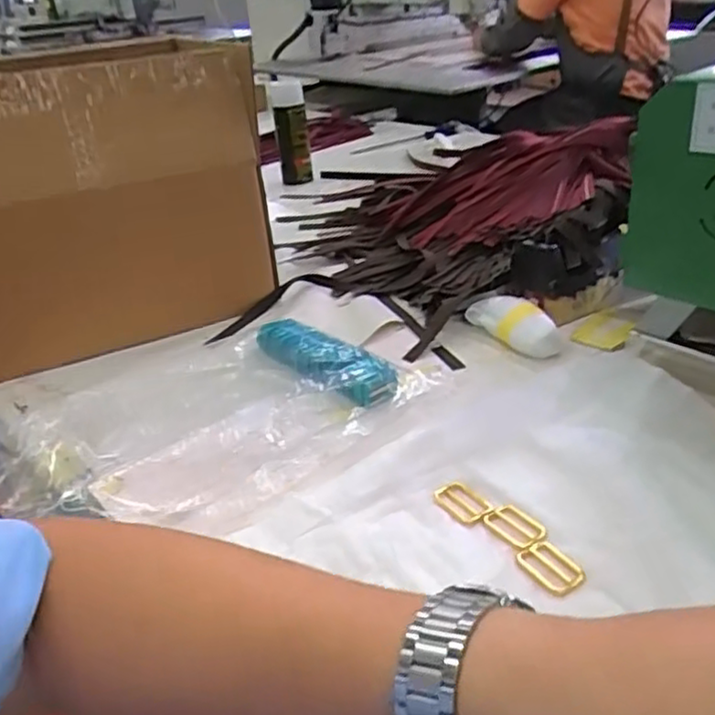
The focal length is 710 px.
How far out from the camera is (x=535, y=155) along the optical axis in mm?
1032

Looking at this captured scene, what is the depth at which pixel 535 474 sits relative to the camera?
1.919 ft

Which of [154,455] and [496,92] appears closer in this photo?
[154,455]

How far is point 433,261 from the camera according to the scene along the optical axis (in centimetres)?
94.6

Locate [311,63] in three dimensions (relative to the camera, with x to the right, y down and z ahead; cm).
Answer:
(-15.7, -100.3, 240.8)

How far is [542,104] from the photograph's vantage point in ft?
6.39

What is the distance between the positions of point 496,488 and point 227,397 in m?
0.28

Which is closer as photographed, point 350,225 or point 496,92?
point 350,225

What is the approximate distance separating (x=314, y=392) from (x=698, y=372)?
36.8 centimetres

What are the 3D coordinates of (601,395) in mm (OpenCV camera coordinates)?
(220, 34, 637)

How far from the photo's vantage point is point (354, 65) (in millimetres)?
2085

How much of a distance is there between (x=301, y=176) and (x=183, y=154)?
613 millimetres

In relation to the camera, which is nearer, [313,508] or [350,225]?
[313,508]

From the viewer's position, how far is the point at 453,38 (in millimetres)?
2429

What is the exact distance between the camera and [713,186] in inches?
17.62

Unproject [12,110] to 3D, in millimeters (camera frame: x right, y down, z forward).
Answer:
(-358, -256, 732)

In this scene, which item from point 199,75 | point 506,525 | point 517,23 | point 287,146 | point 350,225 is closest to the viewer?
point 506,525

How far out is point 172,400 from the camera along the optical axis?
2.360 feet

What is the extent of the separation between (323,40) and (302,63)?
21.2cm

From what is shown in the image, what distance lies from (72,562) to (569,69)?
1.99 metres

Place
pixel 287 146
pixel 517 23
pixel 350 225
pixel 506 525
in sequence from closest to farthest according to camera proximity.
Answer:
pixel 506 525, pixel 350 225, pixel 287 146, pixel 517 23

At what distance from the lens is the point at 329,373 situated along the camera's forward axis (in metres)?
0.69

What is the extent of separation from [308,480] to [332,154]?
3.848ft
